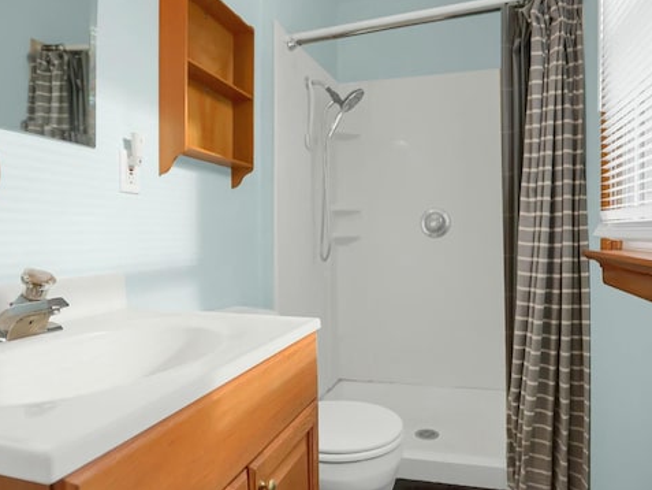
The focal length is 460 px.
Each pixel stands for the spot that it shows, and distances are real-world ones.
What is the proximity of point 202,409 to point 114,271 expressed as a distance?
677 mm

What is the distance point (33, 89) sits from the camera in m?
1.00

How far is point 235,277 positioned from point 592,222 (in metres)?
1.26

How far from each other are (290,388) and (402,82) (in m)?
2.30

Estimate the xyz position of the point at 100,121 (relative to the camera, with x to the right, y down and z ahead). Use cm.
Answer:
(-55, -31, 118)

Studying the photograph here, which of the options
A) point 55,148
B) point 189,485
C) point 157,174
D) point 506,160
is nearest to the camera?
point 189,485

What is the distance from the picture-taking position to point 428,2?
278 cm

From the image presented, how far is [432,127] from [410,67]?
42 centimetres

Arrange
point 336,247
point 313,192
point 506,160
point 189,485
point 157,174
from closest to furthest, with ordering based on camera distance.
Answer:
point 189,485, point 157,174, point 506,160, point 313,192, point 336,247

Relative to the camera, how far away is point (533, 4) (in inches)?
64.0

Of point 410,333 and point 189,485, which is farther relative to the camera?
point 410,333

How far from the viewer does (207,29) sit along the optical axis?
157 cm

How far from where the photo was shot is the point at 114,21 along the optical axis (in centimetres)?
121

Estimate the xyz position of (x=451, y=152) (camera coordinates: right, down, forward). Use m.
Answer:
(0.75, -0.55, 2.69)

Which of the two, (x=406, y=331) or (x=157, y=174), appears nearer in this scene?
(x=157, y=174)

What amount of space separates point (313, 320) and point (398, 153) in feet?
6.52

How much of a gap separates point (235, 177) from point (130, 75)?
558 millimetres

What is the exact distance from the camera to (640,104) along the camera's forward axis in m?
0.98

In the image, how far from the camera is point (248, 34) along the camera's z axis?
1.74 meters

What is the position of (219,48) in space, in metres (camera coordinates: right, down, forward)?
(-0.37, -0.69, 1.65)

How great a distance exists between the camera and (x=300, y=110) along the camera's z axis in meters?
2.22

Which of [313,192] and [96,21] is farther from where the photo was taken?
[313,192]

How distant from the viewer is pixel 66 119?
1.08m
